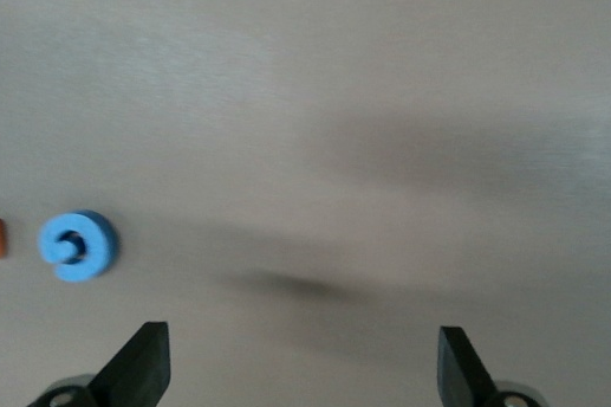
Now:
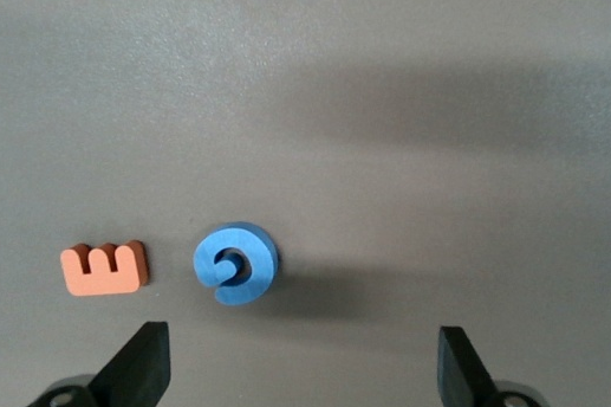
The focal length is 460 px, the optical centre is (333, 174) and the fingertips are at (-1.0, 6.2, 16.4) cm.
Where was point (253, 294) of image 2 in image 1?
[89, 273]
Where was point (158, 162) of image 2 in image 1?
[20, 151]
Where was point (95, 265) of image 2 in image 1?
out of view
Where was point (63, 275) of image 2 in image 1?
out of view
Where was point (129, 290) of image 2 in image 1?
out of view
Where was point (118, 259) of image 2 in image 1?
out of view
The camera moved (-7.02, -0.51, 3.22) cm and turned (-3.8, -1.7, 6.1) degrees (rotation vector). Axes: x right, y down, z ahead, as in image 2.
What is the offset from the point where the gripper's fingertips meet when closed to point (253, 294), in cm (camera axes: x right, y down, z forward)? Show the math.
Same point in image 1: (89, 273)
Lens distortion: small
Without the rotation = (89, 273) rotated by (3.8, 1.7, -6.1) degrees = (119, 264)
Shift in x = 119 - 253 = -134 px
Pixels from centre = 119 - 333 = -214 px
Depth = (focal length * move right - pixels from centre * move ahead) / shift = (460 * (-7.02) - (-214) * 3.22) / (-134) = (-3229.2 - (-689.08)) / (-134) = -2540.12 / (-134) = 19.0 cm
Right of the camera = (x - centre x) * depth / focal length = (253 - 333) * 19.0 / 460 = -3.3 cm
Down from the camera = (y - centre y) * depth / focal length = (294 - 174) * 19.0 / 460 = 5.0 cm
From the fingertips = (right, down, depth) - fingertips = (-3.3, 5.0, 19.0) - (-1.0, 6.2, 16.4) = (-2.3, -1.2, 2.6) cm
Between the fingers? no
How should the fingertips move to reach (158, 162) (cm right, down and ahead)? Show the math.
Same point in image 1: (20, 151)
Lens distortion: small
Without the rotation = (20, 151) rotated by (3.8, 1.7, -6.1) degrees = (36, 153)
Shift in x = 36 - 158 = -122 px
Pixels from centre = 36 - 333 = -297 px
Depth = (focal length * move right - pixels from centre * move ahead) / shift = (460 * (-7.02) - (-297) * 3.22) / (-122) = (-3229.2 - (-956.34)) / (-122) = -2272.86 / (-122) = 18.6 cm
Right of the camera = (x - centre x) * depth / focal length = (158 - 333) * 18.6 / 460 = -7.1 cm
Down from the camera = (y - centre y) * depth / focal length = (162 - 174) * 18.6 / 460 = -0.5 cm
From the fingertips = (right, down, depth) - fingertips = (-7.1, -0.5, 18.6) - (-1.0, 6.2, 16.4) = (-6.1, -6.7, 2.2) cm
Between the fingers? no
